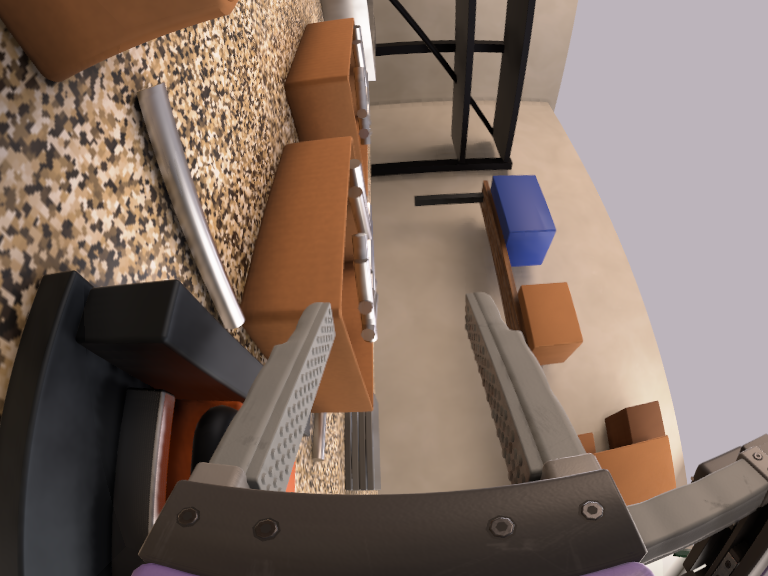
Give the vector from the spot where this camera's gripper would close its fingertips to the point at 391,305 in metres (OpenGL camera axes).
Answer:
(0.039, -0.093, -2.129)

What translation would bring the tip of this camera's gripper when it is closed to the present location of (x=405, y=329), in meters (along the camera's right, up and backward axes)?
(0.118, -0.229, -2.042)

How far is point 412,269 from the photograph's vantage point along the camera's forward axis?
2415mm

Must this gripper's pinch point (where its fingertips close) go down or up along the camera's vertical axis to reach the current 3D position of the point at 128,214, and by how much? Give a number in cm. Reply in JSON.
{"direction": "up", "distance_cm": 5.1}

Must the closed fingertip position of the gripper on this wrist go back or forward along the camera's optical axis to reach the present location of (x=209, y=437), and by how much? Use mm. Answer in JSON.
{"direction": "back", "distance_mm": 65}

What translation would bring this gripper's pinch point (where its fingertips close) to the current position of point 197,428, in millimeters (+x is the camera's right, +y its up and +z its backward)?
(-65, -32, 63)

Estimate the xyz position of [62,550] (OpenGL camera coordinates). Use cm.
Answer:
(-10.8, -8.8, -7.4)

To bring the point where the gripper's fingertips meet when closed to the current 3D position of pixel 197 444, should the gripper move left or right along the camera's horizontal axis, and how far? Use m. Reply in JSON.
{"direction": "left", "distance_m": 0.064}

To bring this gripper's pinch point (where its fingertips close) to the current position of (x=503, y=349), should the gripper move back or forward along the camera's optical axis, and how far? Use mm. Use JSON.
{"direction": "back", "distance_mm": 53}

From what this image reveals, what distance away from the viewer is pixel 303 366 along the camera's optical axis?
0.119 meters

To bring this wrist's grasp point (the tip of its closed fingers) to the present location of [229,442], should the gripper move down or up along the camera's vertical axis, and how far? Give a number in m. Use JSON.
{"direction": "down", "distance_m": 0.027}

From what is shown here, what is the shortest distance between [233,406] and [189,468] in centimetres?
3.3

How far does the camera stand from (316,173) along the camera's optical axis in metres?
0.410

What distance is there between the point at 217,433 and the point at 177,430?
0.162 feet

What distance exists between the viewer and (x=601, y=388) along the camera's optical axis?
6.256 feet

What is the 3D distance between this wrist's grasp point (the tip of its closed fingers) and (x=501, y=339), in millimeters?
57

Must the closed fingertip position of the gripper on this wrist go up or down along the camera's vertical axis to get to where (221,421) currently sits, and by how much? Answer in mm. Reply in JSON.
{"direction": "down", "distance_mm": 30}

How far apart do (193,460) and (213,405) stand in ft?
0.144

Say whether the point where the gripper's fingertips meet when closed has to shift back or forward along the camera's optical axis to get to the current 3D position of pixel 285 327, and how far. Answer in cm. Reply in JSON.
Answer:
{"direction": "forward", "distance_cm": 14.3}

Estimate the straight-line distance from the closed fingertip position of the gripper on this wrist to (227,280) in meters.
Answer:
0.147
